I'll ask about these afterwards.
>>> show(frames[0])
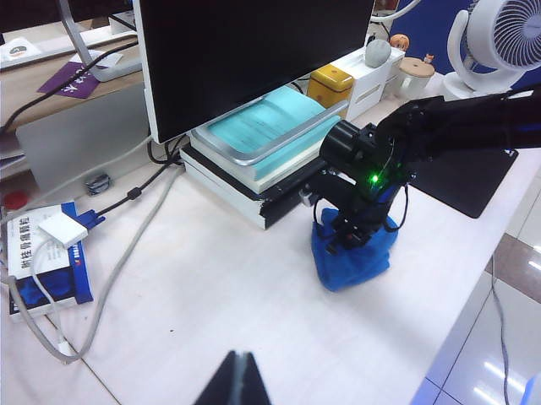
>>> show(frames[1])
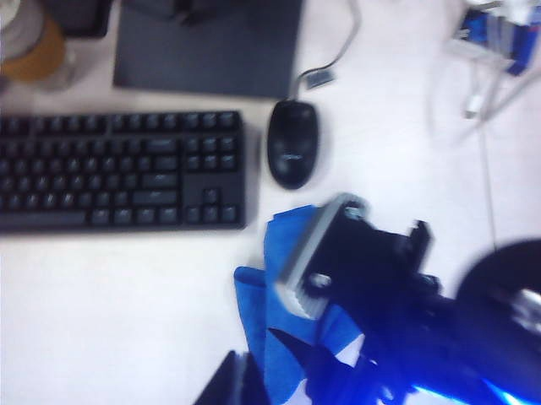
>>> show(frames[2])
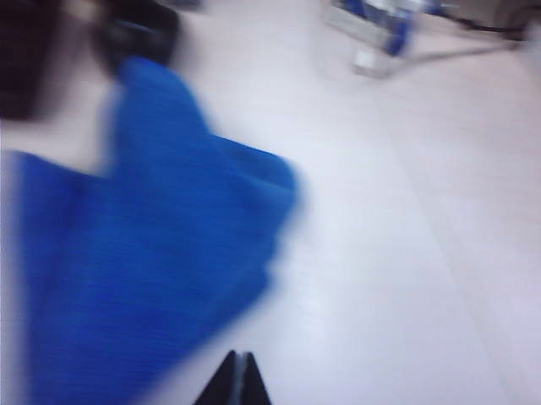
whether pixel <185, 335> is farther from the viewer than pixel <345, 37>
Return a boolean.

False

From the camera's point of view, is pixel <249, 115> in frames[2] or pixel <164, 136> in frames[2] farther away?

Pixel <249, 115> in frames[2].

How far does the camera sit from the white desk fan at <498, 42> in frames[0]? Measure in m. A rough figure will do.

Roughly 0.79 m.

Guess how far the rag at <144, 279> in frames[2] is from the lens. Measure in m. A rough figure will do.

Roughly 0.16 m.

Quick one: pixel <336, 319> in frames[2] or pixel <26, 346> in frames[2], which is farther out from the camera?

Pixel <336, 319> in frames[2].

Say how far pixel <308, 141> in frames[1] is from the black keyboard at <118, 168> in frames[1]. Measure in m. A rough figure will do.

Roughly 0.21 m.

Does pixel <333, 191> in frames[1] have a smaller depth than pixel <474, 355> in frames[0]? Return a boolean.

True

